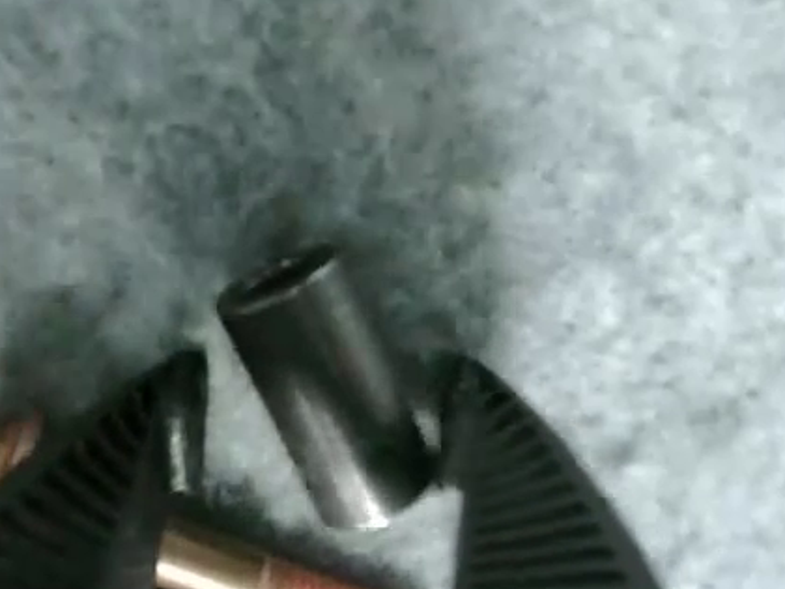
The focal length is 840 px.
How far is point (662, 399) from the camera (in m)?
0.134
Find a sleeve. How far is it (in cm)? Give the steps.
Position in the image: (324, 387)
Edge pixels: (276, 422), (396, 362)
Apparent span = √((396 − 276)² + (422 − 362)²) = 134 px
Real span ≈ 1.9 cm
Distance from the camera = focal length × real span / apparent span = 840 × 1.9 / 134 = 11.9 cm
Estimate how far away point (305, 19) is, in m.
0.121
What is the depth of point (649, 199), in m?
0.128
